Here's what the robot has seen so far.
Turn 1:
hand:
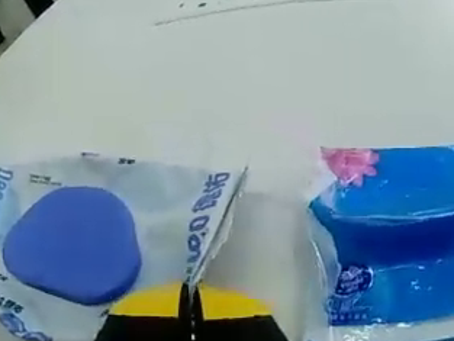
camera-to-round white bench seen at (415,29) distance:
0.223 metres.
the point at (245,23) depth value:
0.287 metres.
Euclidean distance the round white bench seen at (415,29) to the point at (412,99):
0.102 metres.
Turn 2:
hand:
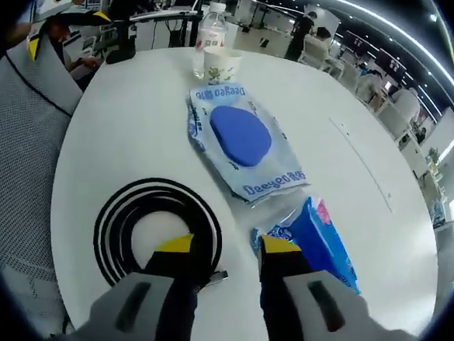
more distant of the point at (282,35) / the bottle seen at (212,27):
The point at (282,35).
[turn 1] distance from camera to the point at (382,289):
0.116 metres.
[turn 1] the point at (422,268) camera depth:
0.114 metres.
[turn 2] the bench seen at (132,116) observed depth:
0.214 metres.
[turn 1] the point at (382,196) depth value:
0.143 metres.
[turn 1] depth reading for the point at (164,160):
0.204 metres.
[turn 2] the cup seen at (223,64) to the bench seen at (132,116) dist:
0.171 metres.
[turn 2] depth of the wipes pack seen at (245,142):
0.208 metres.
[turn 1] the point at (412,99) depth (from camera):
0.180 metres.
